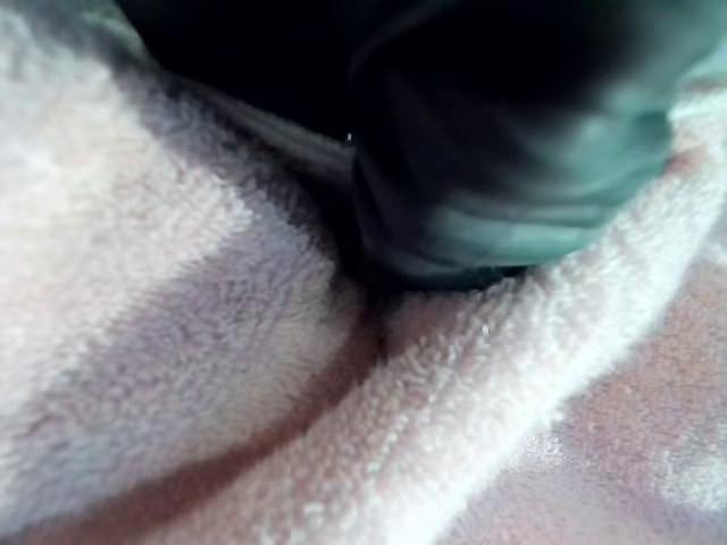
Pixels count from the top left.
Next, the distance between the point at (x=616, y=111) and the point at (x=124, y=348). Use centimetres. -> 12.3
nearer the camera? the point at (x=616, y=111) or the point at (x=118, y=349) -> point at (x=616, y=111)
What depth would a depth sensor at the camera report for the point at (x=124, y=348)? Use centimetres. -> 9.0
